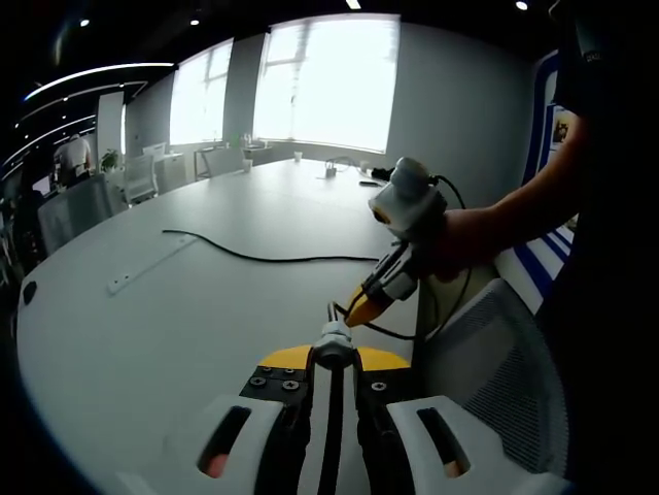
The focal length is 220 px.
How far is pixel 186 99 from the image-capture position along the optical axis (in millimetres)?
2827

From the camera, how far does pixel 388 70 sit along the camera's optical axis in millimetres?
1746

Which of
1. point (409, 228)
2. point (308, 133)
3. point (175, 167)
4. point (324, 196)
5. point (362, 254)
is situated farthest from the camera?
point (175, 167)

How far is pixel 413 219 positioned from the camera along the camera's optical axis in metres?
0.214

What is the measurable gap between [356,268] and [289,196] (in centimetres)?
56.2

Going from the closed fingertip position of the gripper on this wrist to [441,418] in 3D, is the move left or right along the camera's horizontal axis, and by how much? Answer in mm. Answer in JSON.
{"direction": "right", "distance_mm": 29}

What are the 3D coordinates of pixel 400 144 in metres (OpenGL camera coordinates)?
(0.713, 1.112, -2.047)

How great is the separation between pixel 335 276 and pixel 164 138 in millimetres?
5444

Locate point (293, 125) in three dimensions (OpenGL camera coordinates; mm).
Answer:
(-509, 1626, -2491)

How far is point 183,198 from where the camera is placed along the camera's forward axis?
2.697ft

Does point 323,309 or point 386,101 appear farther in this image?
point 386,101

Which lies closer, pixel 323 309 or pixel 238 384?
pixel 238 384

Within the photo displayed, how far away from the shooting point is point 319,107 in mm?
2263

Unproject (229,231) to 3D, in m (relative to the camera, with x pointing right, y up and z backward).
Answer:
(-0.304, 0.053, -0.587)

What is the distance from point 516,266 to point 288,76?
345.4cm

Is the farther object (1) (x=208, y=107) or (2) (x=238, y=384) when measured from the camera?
(1) (x=208, y=107)

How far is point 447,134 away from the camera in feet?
5.822

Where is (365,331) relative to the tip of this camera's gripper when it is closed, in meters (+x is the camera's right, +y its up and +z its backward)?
(0.050, -0.077, -0.225)

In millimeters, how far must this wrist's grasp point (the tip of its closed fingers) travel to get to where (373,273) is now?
177

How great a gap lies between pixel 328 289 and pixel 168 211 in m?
0.732

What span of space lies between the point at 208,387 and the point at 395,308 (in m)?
0.345

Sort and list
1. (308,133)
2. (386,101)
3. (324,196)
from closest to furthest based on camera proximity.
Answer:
(324,196)
(386,101)
(308,133)

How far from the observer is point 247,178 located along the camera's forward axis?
116.6cm

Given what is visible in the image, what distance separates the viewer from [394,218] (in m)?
0.226

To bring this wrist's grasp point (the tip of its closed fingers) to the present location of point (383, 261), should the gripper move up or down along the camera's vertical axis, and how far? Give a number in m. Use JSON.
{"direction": "up", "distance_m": 0.043}

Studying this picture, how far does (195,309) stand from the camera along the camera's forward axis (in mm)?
322

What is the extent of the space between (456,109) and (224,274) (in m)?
2.402
